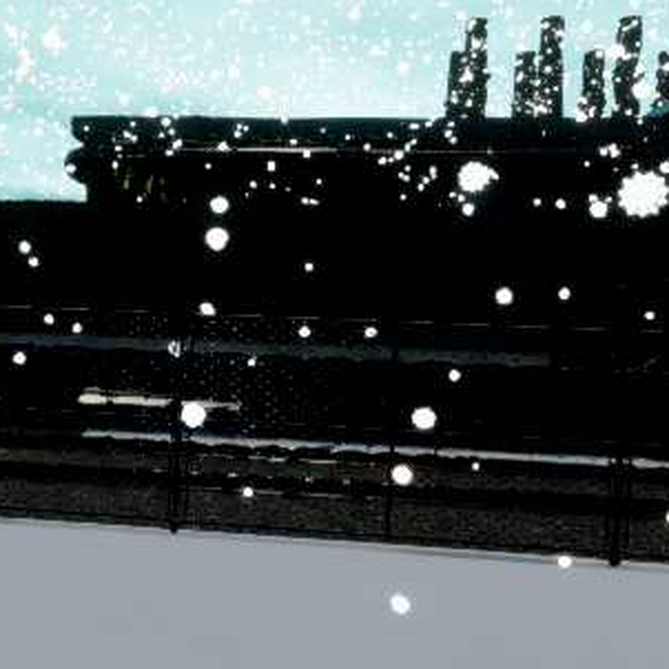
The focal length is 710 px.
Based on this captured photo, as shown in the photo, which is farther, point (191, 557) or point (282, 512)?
point (282, 512)

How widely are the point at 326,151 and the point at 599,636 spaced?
2522 cm

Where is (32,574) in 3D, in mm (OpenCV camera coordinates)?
(-2458, 1947, 5392)

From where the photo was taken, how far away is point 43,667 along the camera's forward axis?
169 inches

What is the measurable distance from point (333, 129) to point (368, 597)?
84.5ft

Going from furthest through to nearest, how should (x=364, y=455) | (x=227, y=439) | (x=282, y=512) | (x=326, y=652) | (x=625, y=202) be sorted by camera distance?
(x=227, y=439) > (x=364, y=455) > (x=282, y=512) > (x=326, y=652) > (x=625, y=202)

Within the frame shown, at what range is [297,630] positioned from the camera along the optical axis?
193 inches

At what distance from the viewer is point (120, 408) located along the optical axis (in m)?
14.4

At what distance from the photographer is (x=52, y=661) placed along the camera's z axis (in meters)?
4.34

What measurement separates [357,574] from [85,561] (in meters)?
2.34

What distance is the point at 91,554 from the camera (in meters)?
6.01

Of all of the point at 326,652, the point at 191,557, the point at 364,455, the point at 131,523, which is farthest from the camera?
the point at 364,455

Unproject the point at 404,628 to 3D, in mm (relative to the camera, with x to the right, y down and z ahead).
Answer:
(438, 2054, 5090)

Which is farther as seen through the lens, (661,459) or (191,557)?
(661,459)

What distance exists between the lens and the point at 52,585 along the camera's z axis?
5.20 m

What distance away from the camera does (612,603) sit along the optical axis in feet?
19.8

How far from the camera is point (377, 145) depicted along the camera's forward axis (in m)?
29.9

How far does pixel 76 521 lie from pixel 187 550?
1344 millimetres

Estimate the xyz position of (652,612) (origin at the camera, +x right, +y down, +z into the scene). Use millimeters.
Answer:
(2357, 2136, 5904)

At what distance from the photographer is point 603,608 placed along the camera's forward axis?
19.3 ft

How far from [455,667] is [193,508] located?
10.2ft

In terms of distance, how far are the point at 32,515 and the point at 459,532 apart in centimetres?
437

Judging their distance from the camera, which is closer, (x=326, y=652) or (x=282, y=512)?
(x=326, y=652)
